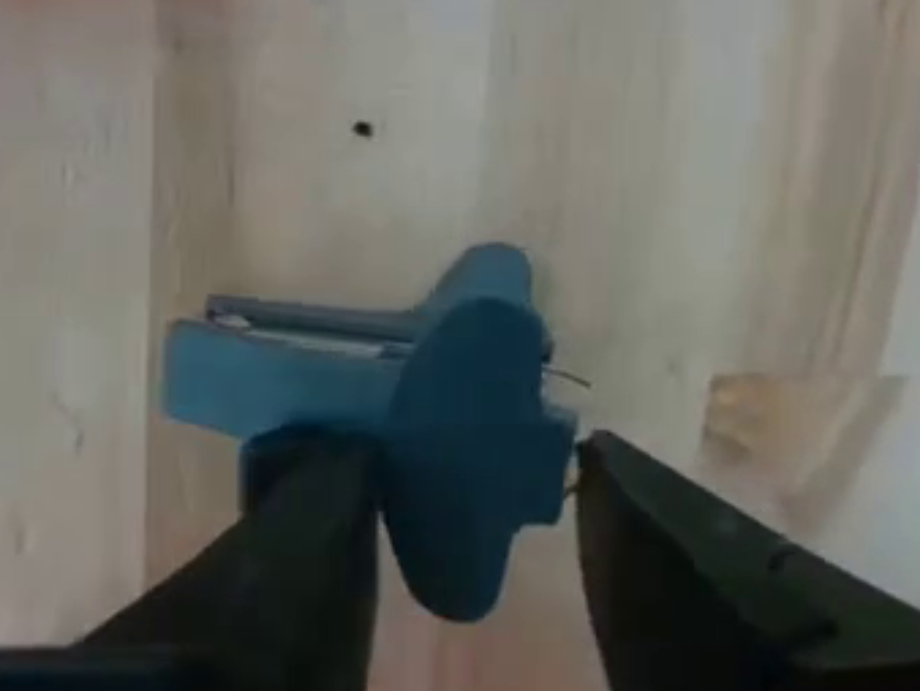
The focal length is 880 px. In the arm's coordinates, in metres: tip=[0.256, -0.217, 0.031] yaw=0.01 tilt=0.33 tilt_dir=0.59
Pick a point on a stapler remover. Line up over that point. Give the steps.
Stapler remover: pixel (281, 371)
Where the gripper would land: (478, 471)
Gap right in the image ≈ -0.024 m
Gap up in the image ≈ 0.013 m
Image right, in the arm's axes = (cos(yaw), sin(yaw)) = (cos(0.01), sin(0.01)) = (1.000, 0.010)
Image up, in the arm's axes = (-sin(yaw), cos(yaw)) = (-0.010, 1.000)
Move = gap right × image right + gap up × image up = -0.024 × (1.000, 0.010) + 0.013 × (-0.010, 1.000) = (-0.024, 0.013) m
New position = tip + move = (0.256, -0.217) + (-0.024, 0.013) = (0.232, -0.204) m
Distance to move = √((-0.024)² + 0.013²) = 0.027 m
Lined up already (within 0.02 m)? 0.027 ≥ 0.02, so no
